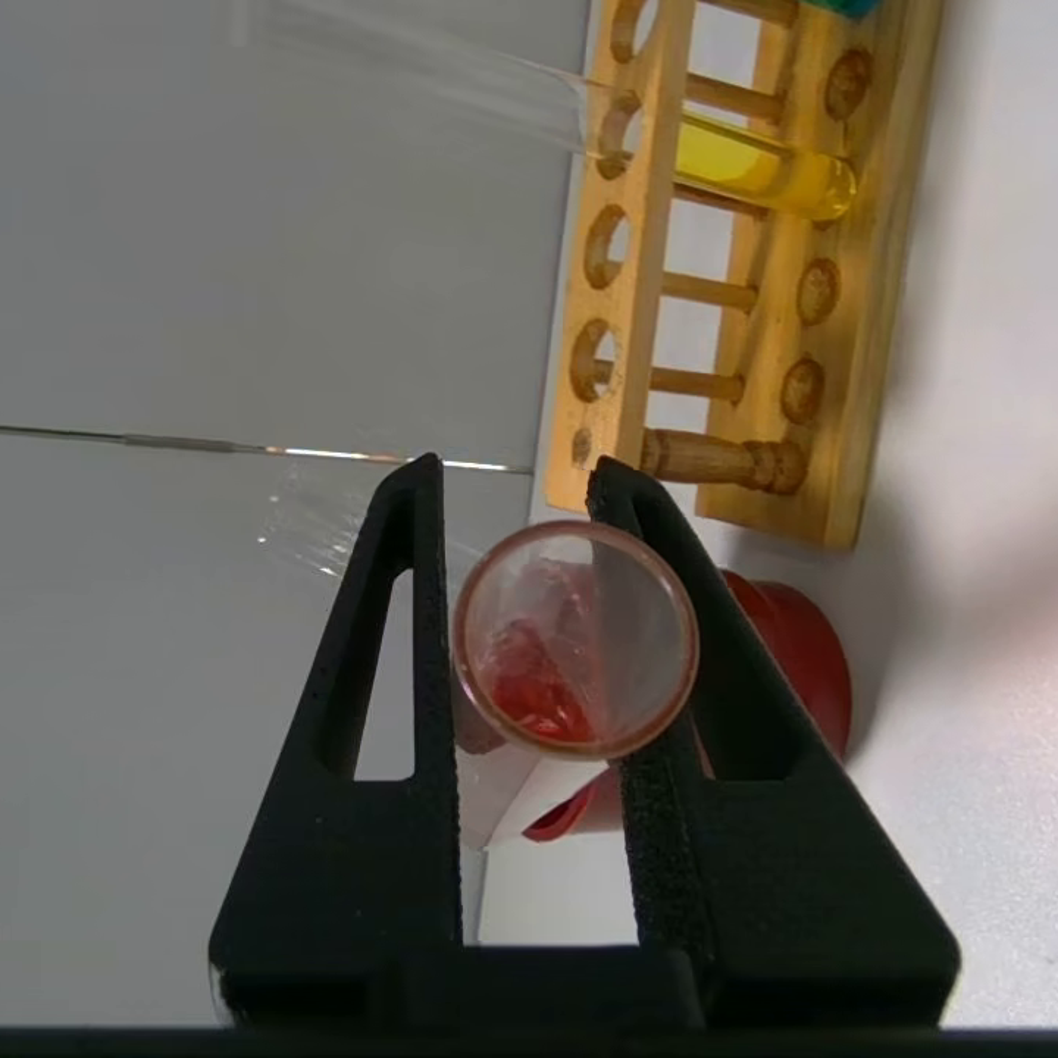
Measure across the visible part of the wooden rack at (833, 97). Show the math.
Real size ≈ 9.3 cm
Edges: (579, 234), (901, 276)
Size in pixels = √((901 - 579)² + (276 - 234)²) = 325 px
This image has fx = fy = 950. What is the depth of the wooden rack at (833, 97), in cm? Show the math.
Distance = focal length × real size / size in pixels = 950 × 9.3 / 325 = 27.2 cm
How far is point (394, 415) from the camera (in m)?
0.455
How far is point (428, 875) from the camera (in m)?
0.073
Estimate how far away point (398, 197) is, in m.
0.439
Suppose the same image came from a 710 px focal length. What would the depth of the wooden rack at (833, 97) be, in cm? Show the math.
Distance = focal length × real size / size in pixels = 710 × 9.3 / 325 = 20.3 cm
